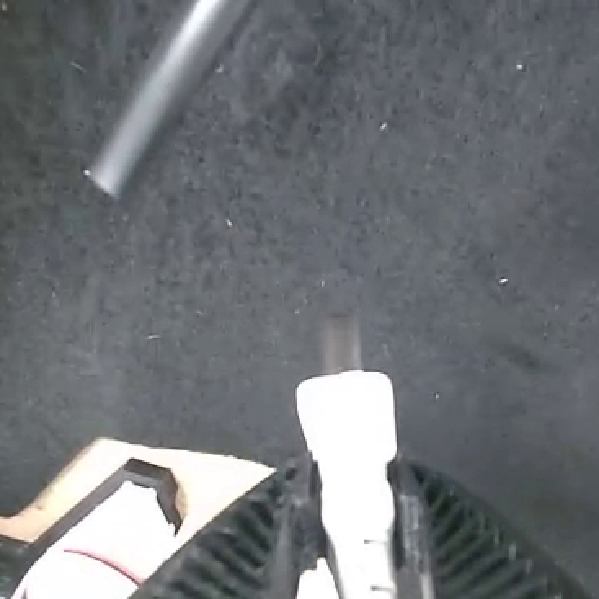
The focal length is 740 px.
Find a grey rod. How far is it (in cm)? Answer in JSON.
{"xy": [167, 90], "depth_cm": 17.2}
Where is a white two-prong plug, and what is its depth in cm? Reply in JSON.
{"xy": [346, 443], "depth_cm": 12.5}
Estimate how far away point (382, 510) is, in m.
0.126
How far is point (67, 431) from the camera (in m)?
0.228
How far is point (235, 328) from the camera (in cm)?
20.4
